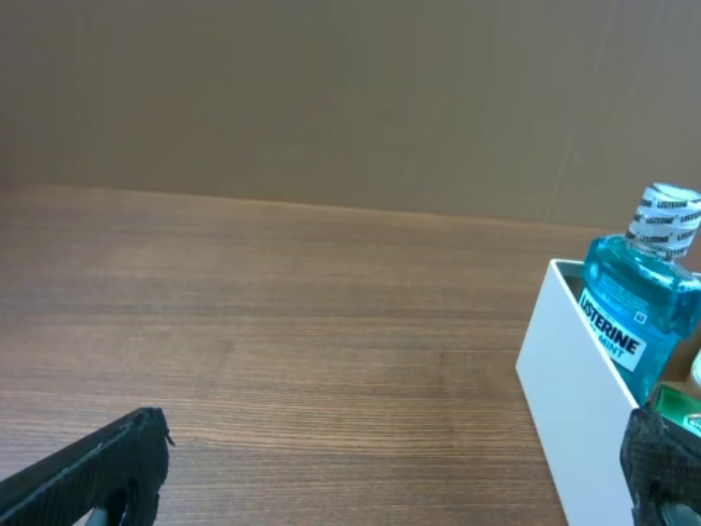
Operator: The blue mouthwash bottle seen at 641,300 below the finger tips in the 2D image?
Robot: no
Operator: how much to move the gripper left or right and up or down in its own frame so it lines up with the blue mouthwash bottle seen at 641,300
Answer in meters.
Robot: right by 0.136, down by 0.060
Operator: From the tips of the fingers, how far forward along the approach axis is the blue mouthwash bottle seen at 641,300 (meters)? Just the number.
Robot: 0.156
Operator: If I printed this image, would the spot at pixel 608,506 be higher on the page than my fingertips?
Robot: no
